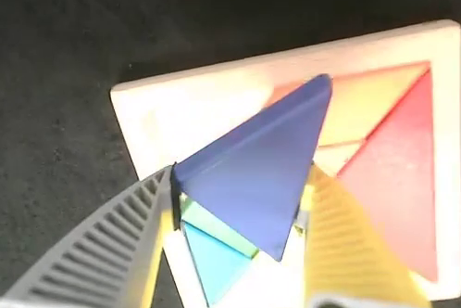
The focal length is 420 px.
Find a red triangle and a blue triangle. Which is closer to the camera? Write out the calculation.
Red triangle: pixel (388, 173), depth ≈ 15.4 cm
Blue triangle: pixel (219, 265), depth ≈ 17.7 cm
Compare the depths: 15.4 < 17.7
Answer: red triangle
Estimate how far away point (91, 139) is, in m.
0.16
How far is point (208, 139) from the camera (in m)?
0.16
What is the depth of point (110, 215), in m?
0.10
